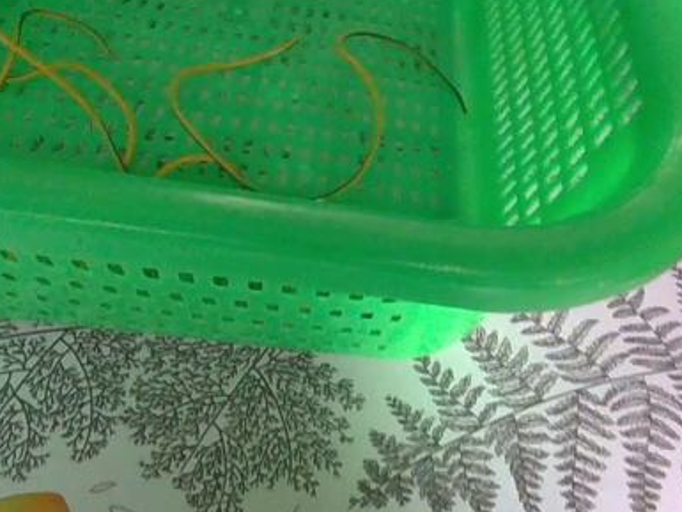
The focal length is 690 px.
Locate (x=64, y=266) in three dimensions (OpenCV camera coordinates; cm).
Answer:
(-5.8, 0.2, 15.1)

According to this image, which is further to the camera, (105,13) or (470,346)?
(105,13)

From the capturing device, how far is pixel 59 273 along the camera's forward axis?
0.15 metres

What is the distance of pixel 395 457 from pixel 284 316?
5.5cm

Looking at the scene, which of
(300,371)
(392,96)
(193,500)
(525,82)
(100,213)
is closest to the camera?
(100,213)

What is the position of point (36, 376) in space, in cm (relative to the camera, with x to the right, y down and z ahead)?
(-8.1, 3.2, 19.4)

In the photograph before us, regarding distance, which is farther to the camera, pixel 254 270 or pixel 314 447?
pixel 314 447

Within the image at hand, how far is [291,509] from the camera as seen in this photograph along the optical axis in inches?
7.02

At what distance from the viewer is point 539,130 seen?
21.4cm

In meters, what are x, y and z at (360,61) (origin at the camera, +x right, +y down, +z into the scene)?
(0.008, -0.079, 0.280)

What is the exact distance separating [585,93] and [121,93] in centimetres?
16.1

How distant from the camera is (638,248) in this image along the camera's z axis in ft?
0.38

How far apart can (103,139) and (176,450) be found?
4.38 inches

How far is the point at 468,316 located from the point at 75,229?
0.307ft

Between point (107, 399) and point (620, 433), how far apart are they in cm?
14.7

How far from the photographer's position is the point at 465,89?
274mm

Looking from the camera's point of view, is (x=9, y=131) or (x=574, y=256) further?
(x=9, y=131)

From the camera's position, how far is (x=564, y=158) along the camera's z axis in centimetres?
19.1

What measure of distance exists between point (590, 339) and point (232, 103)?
0.15 meters

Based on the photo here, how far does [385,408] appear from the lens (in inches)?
7.76

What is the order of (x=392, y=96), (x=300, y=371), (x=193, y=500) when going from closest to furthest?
(x=193, y=500) < (x=300, y=371) < (x=392, y=96)

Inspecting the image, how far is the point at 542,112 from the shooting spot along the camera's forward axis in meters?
0.22

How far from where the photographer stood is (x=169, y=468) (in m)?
0.18
